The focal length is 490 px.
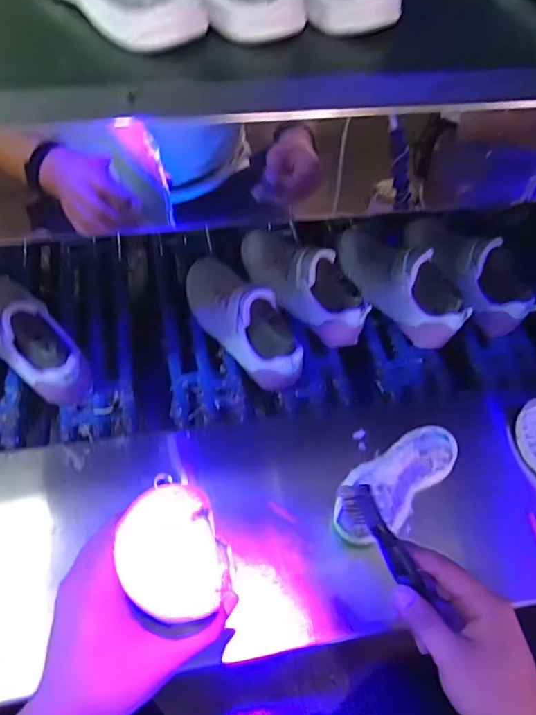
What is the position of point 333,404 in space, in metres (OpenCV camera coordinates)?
(0.086, 0.064, 0.655)

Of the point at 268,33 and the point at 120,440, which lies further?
the point at 120,440

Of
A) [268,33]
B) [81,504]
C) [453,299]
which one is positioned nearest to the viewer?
[268,33]

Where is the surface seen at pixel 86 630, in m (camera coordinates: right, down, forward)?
(-0.114, 0.170, 0.291)

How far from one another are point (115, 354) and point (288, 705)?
0.910 metres

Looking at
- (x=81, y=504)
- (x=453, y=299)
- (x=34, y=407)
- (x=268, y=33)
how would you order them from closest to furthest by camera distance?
(x=268, y=33) → (x=81, y=504) → (x=34, y=407) → (x=453, y=299)

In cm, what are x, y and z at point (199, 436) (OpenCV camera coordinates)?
(-8.7, 10.1, 61.6)

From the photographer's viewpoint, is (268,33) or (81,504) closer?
(268,33)

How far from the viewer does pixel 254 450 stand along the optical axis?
63.0 cm

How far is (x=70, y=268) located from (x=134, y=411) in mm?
283

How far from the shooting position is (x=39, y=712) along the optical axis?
0.281 meters

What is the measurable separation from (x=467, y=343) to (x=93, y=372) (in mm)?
532

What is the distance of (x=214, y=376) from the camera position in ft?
2.155

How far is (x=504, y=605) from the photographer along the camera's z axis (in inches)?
13.94

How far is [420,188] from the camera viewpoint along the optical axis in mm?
1171

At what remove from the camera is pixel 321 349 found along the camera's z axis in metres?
0.691

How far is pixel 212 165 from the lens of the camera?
84.7 centimetres

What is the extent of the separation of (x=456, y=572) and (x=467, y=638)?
4.4cm

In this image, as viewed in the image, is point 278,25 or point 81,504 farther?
point 81,504

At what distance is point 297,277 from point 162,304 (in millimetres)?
203

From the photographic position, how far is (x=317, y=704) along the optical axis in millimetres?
1064

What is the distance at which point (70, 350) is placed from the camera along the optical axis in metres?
0.594

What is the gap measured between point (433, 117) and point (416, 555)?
3.196 ft
